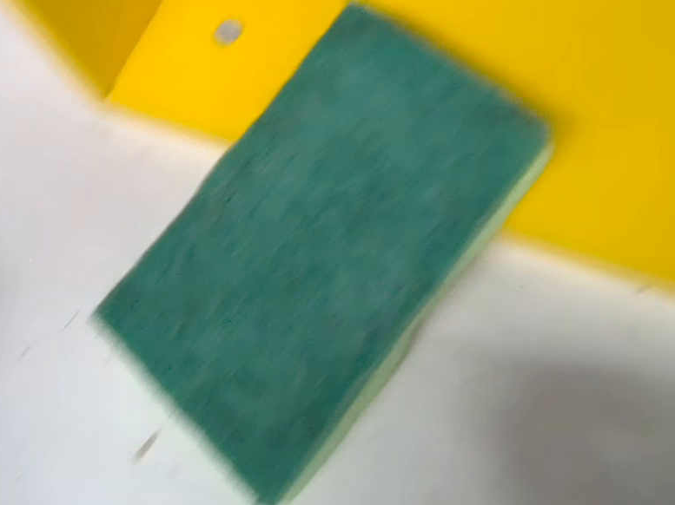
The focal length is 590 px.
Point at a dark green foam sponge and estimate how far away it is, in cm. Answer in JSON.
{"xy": [282, 289], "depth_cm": 15.2}
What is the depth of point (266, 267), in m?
0.15
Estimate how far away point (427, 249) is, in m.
0.15
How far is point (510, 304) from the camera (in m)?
0.17
